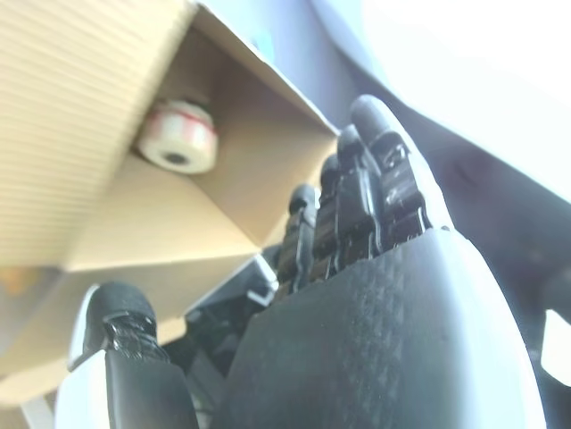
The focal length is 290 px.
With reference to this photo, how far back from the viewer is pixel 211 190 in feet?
1.105

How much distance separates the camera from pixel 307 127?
282 millimetres

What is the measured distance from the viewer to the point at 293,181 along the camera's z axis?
0.957 feet

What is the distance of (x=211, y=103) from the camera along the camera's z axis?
335mm

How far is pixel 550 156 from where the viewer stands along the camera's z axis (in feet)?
1.043
